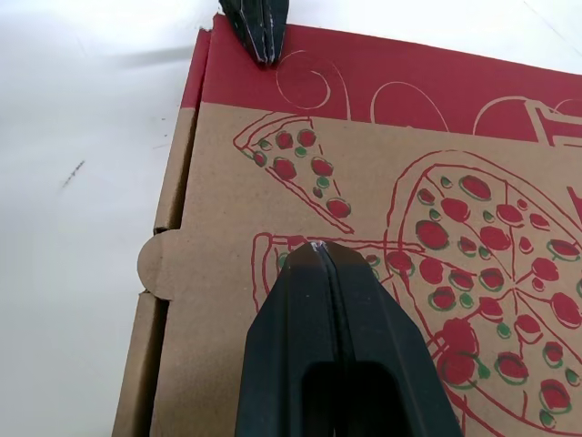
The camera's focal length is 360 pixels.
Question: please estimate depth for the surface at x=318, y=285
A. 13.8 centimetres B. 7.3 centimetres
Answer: B

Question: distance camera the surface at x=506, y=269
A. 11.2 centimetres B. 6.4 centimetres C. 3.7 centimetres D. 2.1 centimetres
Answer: A

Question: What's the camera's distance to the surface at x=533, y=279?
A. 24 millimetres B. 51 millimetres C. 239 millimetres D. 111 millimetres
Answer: D

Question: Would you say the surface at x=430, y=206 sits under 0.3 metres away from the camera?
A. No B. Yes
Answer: B

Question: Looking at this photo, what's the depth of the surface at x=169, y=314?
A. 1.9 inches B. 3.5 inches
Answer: B

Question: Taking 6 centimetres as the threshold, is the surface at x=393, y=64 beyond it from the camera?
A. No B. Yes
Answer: B

